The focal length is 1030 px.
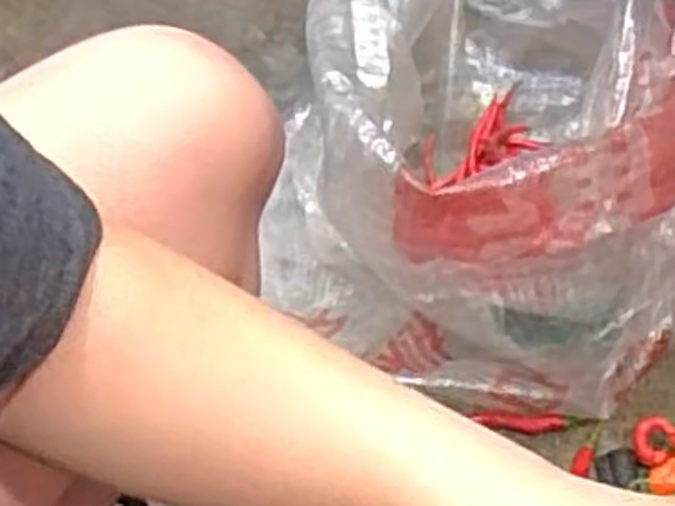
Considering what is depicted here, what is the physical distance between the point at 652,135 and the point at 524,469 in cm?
39.8

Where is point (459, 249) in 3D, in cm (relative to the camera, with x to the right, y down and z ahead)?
(8.1, -0.3, 66.1)

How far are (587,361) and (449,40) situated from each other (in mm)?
335

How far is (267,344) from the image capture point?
34.4 centimetres

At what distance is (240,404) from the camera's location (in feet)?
1.10

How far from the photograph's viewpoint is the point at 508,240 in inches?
25.43

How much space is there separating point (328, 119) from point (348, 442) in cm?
39.2

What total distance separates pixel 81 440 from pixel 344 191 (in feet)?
1.20

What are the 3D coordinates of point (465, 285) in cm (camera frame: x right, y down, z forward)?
(9.2, 2.2, 72.0)

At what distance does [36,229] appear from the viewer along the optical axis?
1.035ft

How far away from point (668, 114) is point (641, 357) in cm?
18.5

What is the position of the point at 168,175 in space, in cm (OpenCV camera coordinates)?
(-6.5, -3.2, 42.4)

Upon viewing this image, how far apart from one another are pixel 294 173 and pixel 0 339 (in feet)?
2.04

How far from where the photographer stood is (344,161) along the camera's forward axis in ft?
2.23

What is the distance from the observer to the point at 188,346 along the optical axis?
34.1 cm

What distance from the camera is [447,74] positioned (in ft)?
3.08

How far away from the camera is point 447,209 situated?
2.083 ft

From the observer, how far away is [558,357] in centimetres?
73.6
